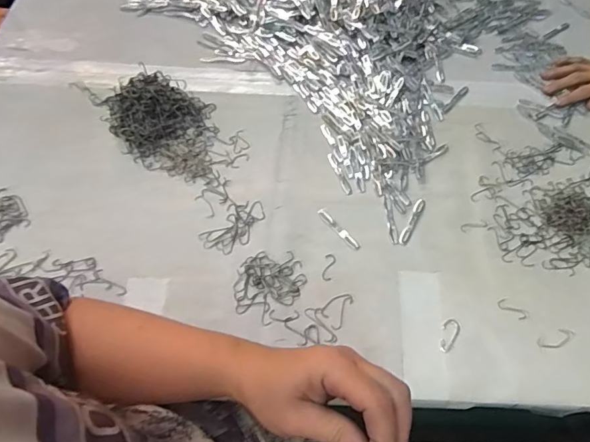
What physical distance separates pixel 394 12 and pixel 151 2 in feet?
1.363

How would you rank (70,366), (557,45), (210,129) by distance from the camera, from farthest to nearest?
1. (557,45)
2. (210,129)
3. (70,366)

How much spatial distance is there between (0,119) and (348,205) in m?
0.511

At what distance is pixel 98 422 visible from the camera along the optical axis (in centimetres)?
30.3

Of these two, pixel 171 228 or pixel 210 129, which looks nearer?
pixel 171 228

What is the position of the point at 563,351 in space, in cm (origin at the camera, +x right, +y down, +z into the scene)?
(28.7, 13.9, 44.9)

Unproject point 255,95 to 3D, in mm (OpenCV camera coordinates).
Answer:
(-57, -189, 689)

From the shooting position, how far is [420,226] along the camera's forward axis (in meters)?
0.545

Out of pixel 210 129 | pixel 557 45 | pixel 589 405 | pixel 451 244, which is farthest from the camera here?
pixel 557 45

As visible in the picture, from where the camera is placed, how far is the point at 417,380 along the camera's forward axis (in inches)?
17.91

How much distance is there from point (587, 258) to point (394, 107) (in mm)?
324

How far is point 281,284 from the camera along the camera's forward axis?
518 millimetres

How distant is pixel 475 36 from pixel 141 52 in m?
0.549

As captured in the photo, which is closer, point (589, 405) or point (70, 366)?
point (70, 366)

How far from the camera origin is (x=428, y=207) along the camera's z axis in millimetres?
559

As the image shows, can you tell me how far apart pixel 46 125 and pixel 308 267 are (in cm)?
43.1

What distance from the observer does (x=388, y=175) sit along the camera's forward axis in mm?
590

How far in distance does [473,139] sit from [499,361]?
31.5 cm

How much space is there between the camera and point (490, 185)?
574 mm

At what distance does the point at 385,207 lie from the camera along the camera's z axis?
566mm

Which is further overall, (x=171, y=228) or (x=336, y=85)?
(x=336, y=85)

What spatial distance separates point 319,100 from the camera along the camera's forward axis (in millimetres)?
667

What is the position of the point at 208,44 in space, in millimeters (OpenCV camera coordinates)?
(-136, -286, 747)
